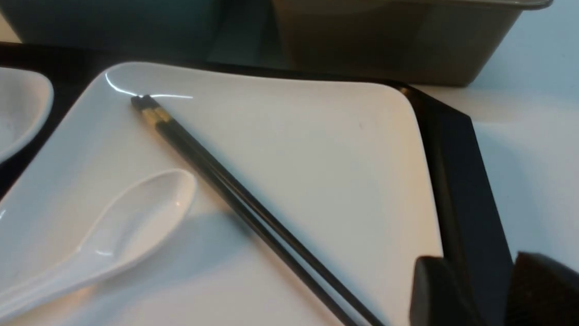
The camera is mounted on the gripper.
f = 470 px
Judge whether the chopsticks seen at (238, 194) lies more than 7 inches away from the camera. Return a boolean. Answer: True
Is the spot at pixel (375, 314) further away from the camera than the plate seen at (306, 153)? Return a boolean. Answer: False
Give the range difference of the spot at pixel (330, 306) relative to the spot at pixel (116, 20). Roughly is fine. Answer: -5 inches.
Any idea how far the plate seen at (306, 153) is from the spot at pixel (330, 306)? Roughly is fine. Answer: 5 inches.
